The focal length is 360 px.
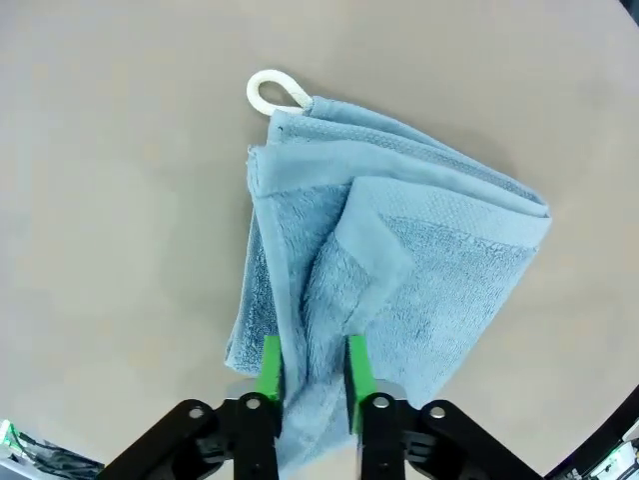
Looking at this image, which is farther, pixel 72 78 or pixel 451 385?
pixel 451 385

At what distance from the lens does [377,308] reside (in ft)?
0.48

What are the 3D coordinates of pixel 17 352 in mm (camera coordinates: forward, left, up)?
(220, 258, -89)

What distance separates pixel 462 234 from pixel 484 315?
61 mm

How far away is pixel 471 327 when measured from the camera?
188 mm

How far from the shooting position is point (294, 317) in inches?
5.77

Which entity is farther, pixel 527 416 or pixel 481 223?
pixel 527 416

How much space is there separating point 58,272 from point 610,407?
0.70m

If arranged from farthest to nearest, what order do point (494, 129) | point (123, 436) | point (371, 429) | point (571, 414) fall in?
point (571, 414)
point (123, 436)
point (494, 129)
point (371, 429)

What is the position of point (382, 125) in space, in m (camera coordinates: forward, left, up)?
(0.164, -0.029, 0.058)

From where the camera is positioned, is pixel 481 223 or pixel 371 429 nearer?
pixel 371 429

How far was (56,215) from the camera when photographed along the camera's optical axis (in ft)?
0.57

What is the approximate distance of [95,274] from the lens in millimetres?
194

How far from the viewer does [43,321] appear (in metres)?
0.21

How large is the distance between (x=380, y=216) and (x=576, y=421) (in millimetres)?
495

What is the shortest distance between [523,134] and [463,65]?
56 mm

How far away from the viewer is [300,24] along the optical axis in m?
0.14

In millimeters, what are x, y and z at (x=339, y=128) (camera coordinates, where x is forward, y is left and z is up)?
(158, -9, 54)

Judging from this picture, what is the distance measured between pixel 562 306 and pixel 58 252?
0.38 m

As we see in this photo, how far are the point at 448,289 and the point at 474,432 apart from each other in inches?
3.62

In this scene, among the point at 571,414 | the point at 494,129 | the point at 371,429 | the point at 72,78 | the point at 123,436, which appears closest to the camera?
the point at 371,429

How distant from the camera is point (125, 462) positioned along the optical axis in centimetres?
7.4

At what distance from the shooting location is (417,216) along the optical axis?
148 mm
